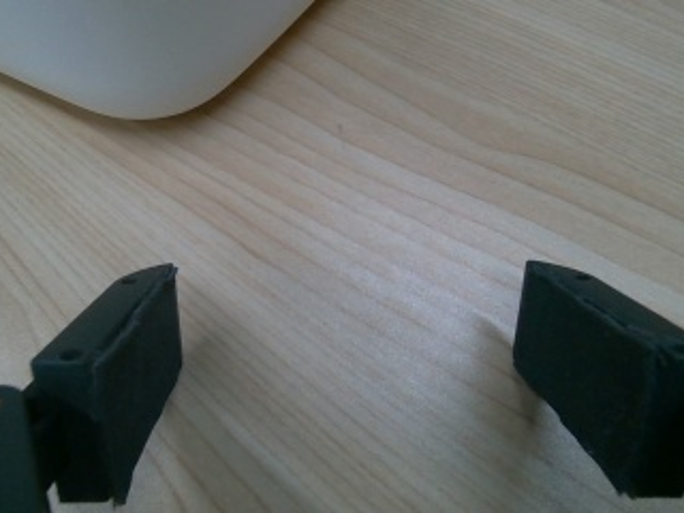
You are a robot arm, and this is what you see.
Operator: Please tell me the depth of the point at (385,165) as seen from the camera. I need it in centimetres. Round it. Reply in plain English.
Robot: The distance between the lens and the point at (385,165) is 14 centimetres.
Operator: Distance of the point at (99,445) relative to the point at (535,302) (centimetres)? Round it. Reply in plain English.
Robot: Measured in 3D, the distance from the point at (535,302) to the point at (99,445) is 8 centimetres.
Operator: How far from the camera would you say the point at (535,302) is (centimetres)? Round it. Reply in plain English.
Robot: The point at (535,302) has a depth from the camera of 9 centimetres.
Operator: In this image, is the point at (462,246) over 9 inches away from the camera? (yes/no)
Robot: No
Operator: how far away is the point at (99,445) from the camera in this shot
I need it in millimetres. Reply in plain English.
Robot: Seen from the camera, the point at (99,445) lies at a depth of 59 millimetres.
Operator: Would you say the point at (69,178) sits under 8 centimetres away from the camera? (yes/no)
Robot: No
